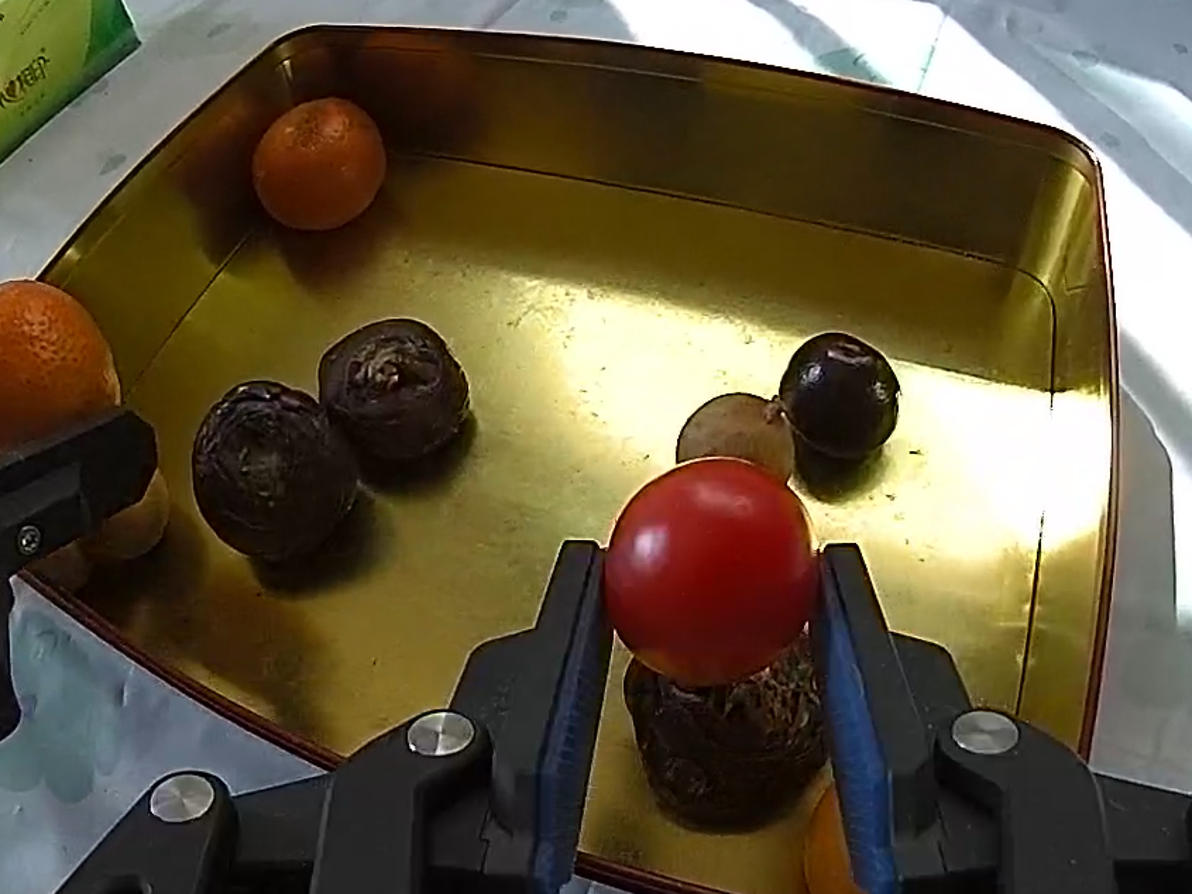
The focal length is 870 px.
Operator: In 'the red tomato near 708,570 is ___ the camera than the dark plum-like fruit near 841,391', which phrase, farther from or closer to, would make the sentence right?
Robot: closer to
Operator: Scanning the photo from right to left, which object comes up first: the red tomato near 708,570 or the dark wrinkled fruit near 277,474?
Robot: the red tomato
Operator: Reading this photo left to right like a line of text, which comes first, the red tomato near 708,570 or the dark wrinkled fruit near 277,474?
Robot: the dark wrinkled fruit
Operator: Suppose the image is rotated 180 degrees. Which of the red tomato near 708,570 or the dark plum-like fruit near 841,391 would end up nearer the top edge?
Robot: the red tomato
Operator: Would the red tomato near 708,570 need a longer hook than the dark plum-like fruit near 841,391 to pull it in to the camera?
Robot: no
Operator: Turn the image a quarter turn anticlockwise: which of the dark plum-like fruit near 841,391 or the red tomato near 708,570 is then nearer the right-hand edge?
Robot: the red tomato
